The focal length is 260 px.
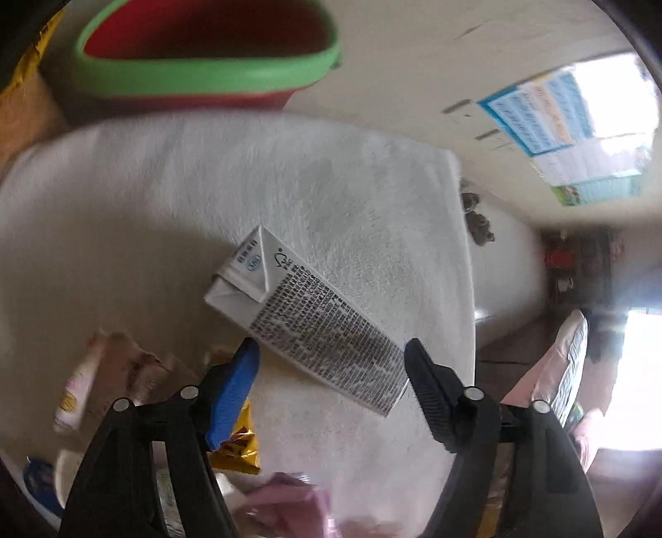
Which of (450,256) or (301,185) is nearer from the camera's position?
(301,185)

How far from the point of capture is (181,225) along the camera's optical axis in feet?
0.337

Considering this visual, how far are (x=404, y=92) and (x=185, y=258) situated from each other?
579 mm

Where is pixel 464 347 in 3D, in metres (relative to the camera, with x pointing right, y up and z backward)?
(0.118, -0.061, -0.200)

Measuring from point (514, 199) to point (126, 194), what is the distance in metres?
1.464

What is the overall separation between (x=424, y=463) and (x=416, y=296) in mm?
162

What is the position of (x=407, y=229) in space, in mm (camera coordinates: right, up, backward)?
(52, 35, -170)

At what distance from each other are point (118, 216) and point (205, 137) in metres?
0.060

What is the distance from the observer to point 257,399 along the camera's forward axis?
117mm

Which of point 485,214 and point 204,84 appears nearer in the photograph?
point 204,84

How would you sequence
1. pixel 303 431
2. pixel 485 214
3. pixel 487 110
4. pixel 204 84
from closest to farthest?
pixel 204 84 → pixel 303 431 → pixel 487 110 → pixel 485 214

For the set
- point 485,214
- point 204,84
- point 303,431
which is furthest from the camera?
point 485,214

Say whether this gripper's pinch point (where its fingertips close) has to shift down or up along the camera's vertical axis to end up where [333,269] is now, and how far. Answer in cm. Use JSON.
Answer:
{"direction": "up", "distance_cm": 4.2}

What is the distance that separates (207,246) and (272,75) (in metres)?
0.101

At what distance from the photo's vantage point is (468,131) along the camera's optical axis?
55.7cm

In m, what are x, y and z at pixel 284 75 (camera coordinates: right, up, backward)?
(-0.028, 0.119, -0.111)

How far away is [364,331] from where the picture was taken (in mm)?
120

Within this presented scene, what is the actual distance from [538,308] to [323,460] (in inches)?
85.23

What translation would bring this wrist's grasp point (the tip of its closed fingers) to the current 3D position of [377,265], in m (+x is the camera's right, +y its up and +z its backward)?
(0.027, 0.045, -0.027)

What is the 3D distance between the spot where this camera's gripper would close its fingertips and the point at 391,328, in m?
0.048

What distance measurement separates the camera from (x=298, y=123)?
0.434 feet

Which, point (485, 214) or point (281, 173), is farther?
point (485, 214)

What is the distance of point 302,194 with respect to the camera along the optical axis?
133 millimetres

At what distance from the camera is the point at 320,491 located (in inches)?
5.13

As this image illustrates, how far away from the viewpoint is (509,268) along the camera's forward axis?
3.968 feet

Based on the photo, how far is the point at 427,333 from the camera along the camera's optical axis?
0.177 meters

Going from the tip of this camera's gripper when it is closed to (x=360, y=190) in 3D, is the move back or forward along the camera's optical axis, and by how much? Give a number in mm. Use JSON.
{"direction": "forward", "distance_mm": 23}
